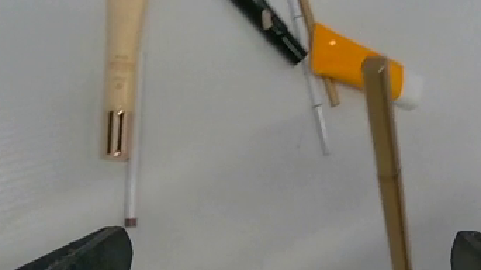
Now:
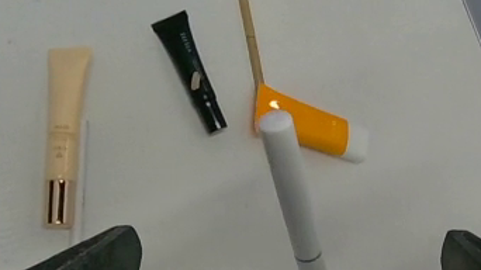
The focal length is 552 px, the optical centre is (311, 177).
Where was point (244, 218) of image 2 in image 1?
[295, 159]
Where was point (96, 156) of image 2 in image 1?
[153, 89]
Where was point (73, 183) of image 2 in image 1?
[132, 115]
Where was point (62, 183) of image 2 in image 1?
[121, 114]
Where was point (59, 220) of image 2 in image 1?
[118, 151]
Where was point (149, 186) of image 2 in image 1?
[204, 121]
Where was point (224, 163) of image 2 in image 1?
[278, 102]
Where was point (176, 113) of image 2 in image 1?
[232, 48]
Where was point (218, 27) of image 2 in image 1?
out of view
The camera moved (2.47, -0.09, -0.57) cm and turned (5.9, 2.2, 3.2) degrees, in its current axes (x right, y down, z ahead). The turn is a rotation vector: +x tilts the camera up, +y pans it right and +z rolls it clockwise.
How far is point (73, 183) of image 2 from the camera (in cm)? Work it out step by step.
Match in image 1: (132, 115)
Lens distortion: small
Without the rotation = (132, 115) rotated by (-5.9, -2.2, -3.2) degrees = (108, 182)
Disparity in x = 108 - 73 = 35 px
Pixels from centre = 108 - 311 = -203 px
Depth = (focal length · move right - pixels from centre · move ahead) / disparity = (552 · 2.47 - (-203) · (-0.57)) / 35 = (1363.44 - 115.71) / 35 = 1247.73 / 35 = 35.6 cm
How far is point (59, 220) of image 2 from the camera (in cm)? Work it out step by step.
Match in image 1: (118, 151)
Lens distortion: small
Without the rotation = (118, 151) rotated by (-5.9, -2.2, -3.2) degrees = (94, 220)
Disparity in x = 94 - 59 = 35 px
Pixels from centre = 94 - 311 = -217 px
Depth = (focal length · move right - pixels from centre · move ahead) / disparity = (552 · 2.47 - (-217) · (-0.57)) / 35 = (1363.44 - 123.69) / 35 = 1239.75 / 35 = 35.4 cm
